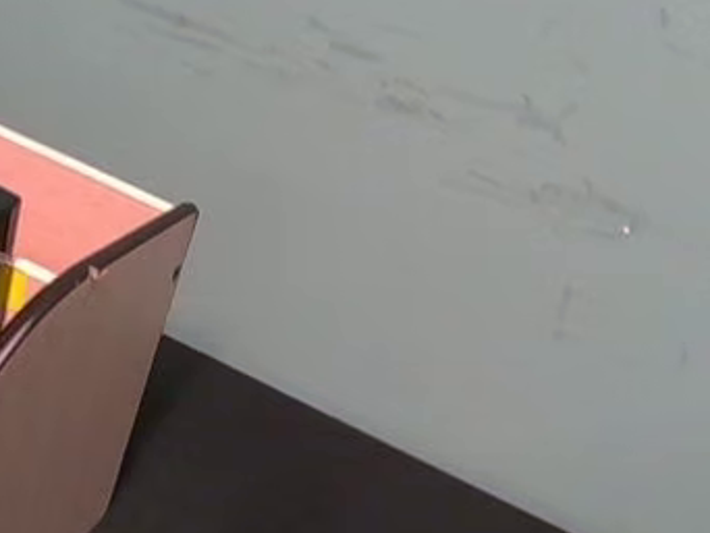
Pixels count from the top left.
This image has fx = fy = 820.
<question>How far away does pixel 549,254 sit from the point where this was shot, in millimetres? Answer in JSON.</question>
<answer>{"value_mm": 398}</answer>
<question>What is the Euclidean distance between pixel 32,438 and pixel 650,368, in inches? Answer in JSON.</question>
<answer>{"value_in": 11.7}</answer>
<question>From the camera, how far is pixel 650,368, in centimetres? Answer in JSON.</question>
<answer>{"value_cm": 40.1}</answer>
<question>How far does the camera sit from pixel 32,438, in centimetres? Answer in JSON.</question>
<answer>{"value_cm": 21.2}</answer>
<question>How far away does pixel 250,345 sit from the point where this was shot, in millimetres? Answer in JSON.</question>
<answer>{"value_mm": 457}</answer>
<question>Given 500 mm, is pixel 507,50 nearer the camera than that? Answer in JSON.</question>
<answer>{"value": true}</answer>
